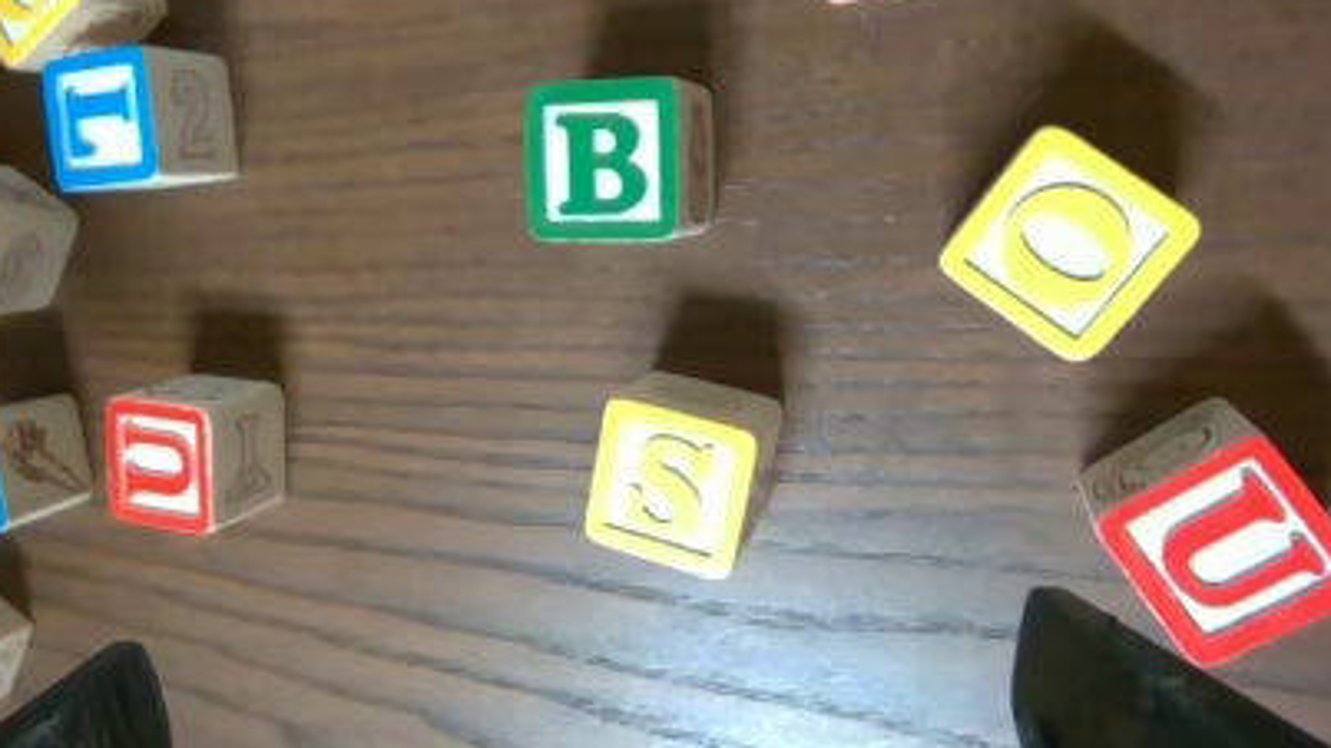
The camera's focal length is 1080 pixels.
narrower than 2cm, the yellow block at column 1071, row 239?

no

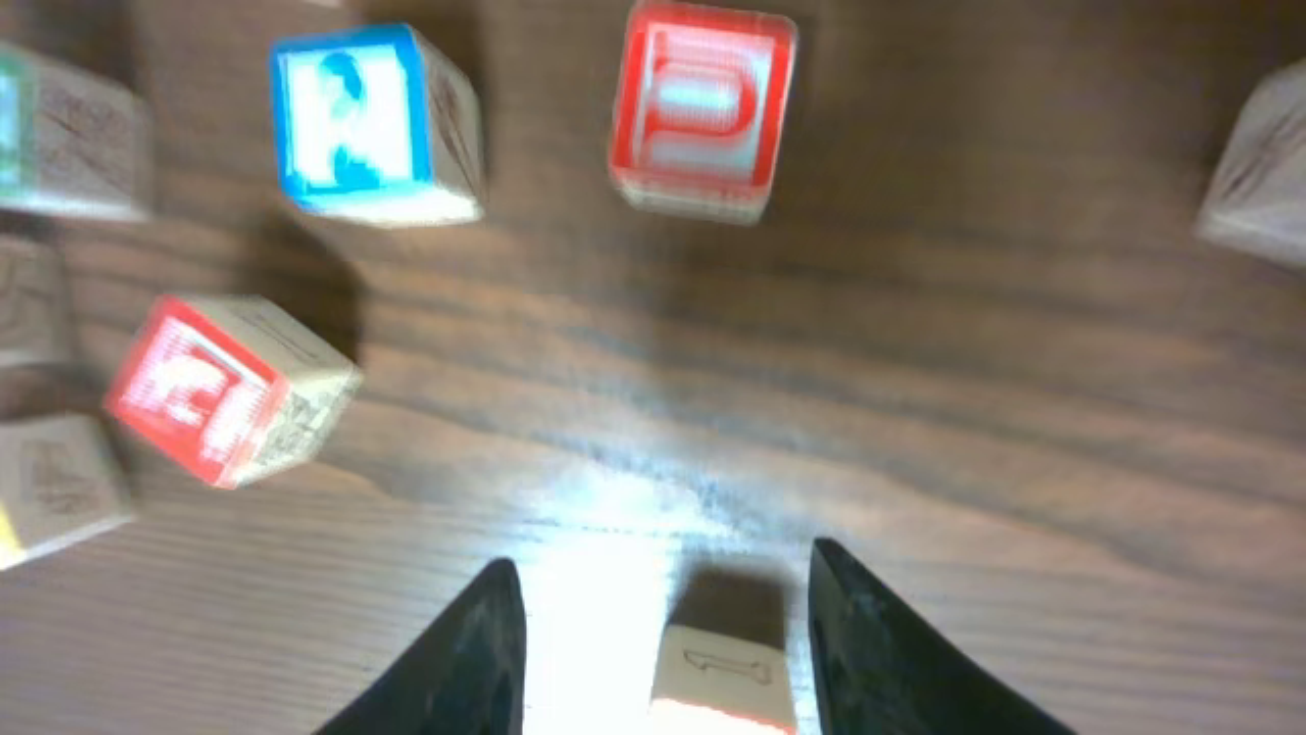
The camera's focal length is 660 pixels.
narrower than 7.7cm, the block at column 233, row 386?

yes

